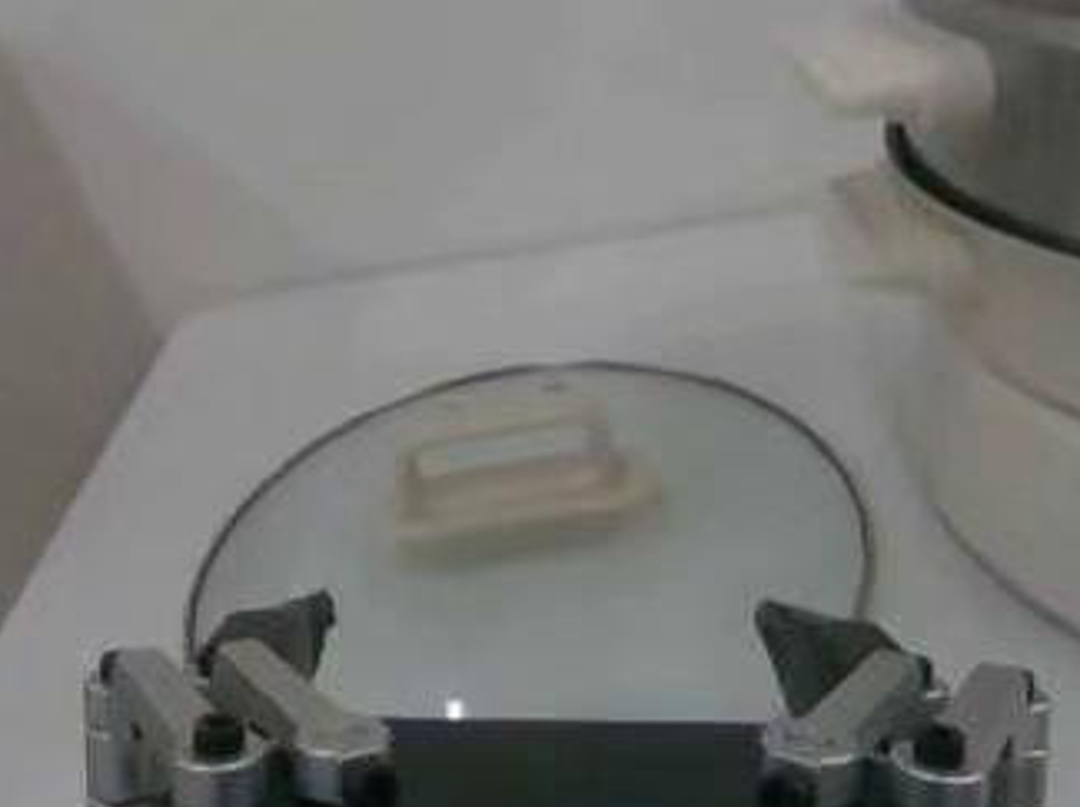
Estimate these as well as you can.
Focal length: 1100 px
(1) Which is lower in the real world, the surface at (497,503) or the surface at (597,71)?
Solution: the surface at (497,503)
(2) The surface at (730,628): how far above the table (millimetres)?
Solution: 0 millimetres
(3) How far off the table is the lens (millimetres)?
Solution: 290 millimetres
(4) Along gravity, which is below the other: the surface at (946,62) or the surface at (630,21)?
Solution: the surface at (630,21)
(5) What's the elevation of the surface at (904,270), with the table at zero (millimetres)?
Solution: 126 millimetres
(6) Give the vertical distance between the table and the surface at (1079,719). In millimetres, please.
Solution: 0 millimetres
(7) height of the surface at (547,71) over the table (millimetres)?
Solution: 116 millimetres
